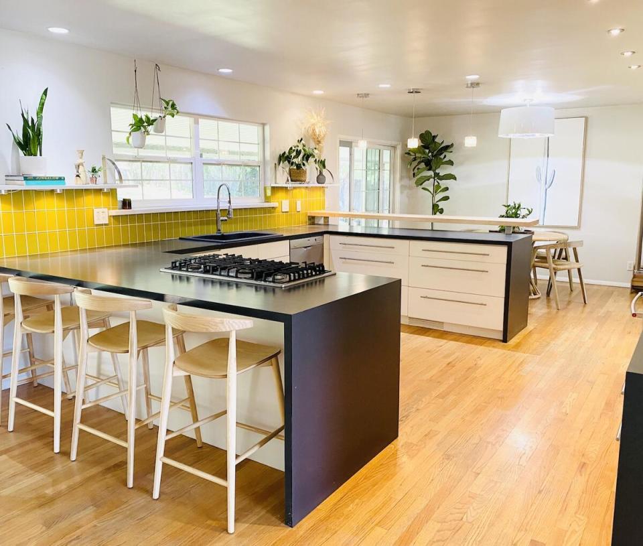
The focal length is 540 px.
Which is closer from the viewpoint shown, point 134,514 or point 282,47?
point 134,514

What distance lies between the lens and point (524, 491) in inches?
94.7

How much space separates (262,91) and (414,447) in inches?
159

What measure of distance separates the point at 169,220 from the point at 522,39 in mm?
3132

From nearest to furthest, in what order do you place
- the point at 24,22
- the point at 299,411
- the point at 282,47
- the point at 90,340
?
the point at 299,411
the point at 90,340
the point at 24,22
the point at 282,47

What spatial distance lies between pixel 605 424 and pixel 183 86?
4126 mm

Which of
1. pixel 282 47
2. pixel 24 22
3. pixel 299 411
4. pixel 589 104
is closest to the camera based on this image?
pixel 299 411

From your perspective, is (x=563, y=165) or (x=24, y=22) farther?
(x=563, y=165)

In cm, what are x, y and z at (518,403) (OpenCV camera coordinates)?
(123, 82, 338)

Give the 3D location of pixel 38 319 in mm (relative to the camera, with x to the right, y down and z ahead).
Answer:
(-1582, 258, 3010)

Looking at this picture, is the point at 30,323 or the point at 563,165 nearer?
the point at 30,323

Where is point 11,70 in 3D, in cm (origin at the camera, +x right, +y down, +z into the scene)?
(-205, -134, 355)

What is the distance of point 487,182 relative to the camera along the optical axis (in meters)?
8.03

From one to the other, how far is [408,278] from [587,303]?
2531 millimetres

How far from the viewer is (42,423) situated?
3.08 m

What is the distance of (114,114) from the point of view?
4.29 meters

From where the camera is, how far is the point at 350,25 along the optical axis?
3.41 m

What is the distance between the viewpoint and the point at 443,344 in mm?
4613

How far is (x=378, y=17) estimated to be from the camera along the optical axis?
3256mm

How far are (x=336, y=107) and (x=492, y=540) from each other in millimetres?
5497

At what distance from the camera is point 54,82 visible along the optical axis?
12.4 feet

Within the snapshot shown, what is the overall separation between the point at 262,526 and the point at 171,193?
338cm

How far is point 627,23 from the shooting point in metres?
3.39
